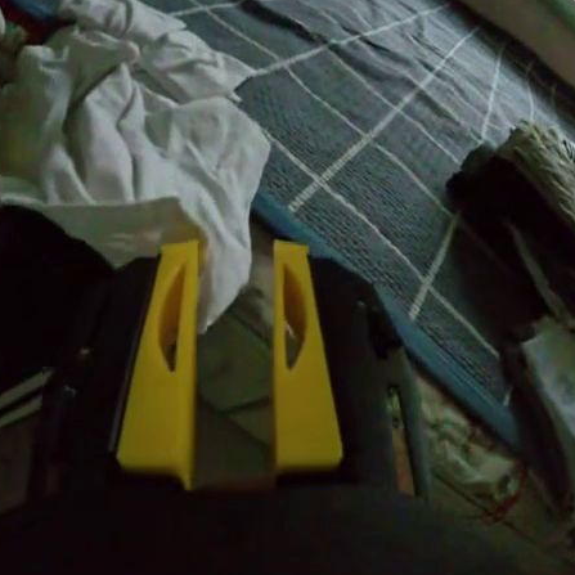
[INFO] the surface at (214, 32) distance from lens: 53.3 cm
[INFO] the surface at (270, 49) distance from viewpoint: 57.6 cm
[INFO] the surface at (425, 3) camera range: 114.1 cm
